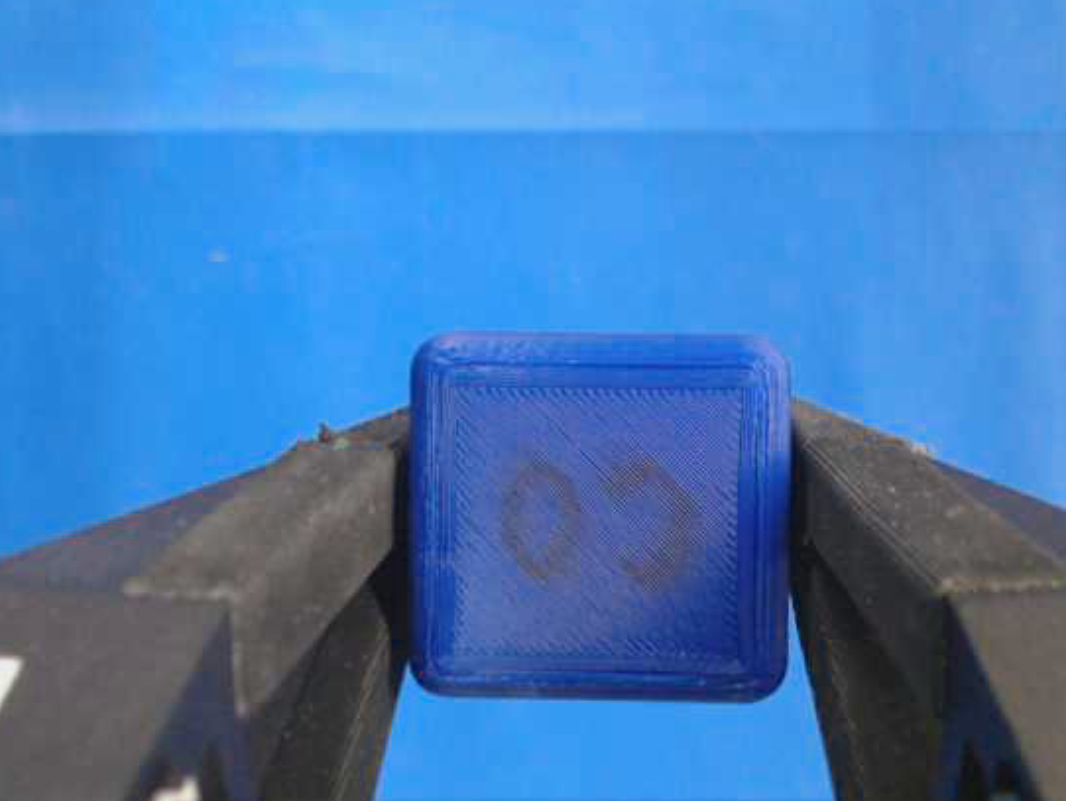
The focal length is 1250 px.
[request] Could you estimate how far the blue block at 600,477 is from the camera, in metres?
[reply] Roughly 0.136 m.
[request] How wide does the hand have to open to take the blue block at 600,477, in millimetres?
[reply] Looks like 41 mm.
